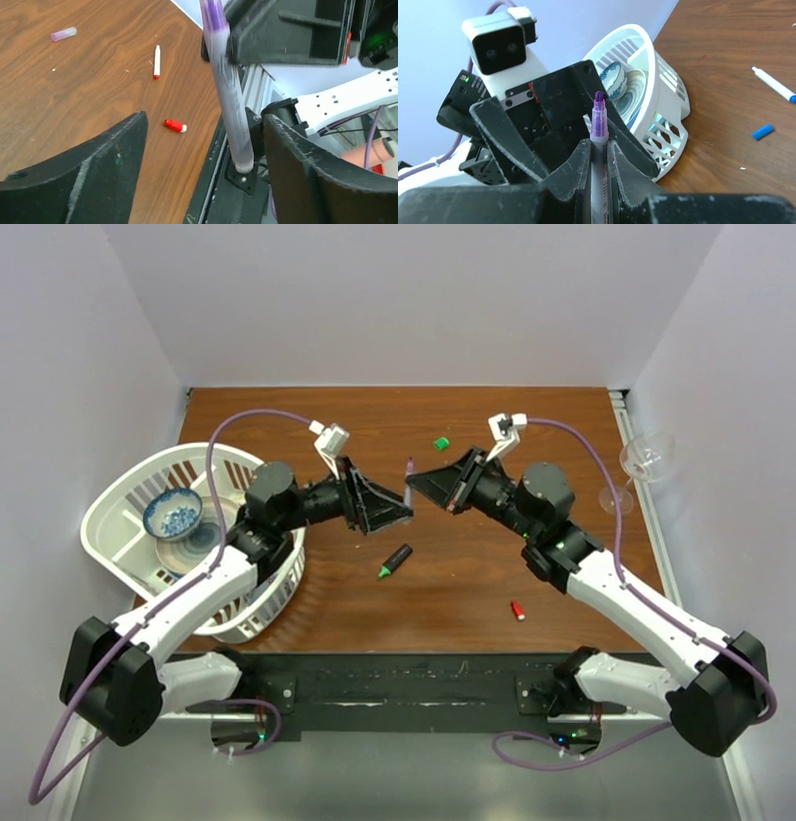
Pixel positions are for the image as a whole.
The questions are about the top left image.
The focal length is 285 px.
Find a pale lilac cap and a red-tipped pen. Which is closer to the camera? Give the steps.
Pale lilac cap: pixel (63, 33), depth ≈ 44.4 cm
Red-tipped pen: pixel (156, 61), depth ≈ 55.6 cm
Depths: 44.4 < 55.6
Closer: pale lilac cap
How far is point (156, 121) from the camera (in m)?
0.486
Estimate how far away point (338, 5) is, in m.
0.160
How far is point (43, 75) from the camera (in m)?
0.393
